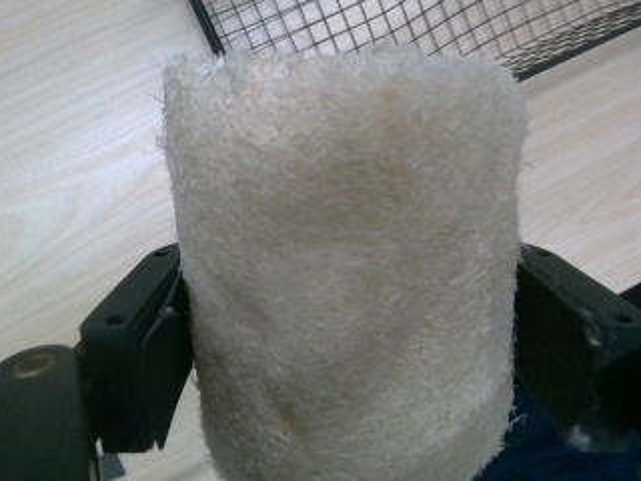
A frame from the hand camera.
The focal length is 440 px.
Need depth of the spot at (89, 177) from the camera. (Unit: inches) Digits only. 10.6
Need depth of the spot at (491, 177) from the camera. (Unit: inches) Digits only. 2.7
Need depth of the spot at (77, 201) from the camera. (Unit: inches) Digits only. 10.6
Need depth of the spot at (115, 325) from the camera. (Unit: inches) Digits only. 2.5
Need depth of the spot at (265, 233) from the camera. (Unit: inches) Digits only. 2.5
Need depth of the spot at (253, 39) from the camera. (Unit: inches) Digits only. 10.7
